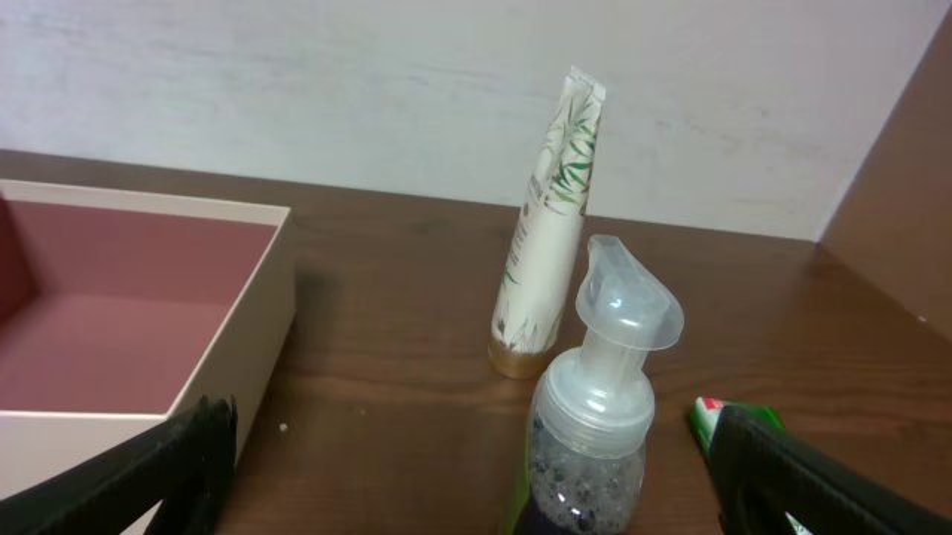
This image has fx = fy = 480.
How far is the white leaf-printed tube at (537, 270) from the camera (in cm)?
31.9
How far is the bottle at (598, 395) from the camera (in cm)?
17.1
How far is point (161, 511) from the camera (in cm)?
8.2
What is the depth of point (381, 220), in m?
0.541
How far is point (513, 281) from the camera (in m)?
0.322
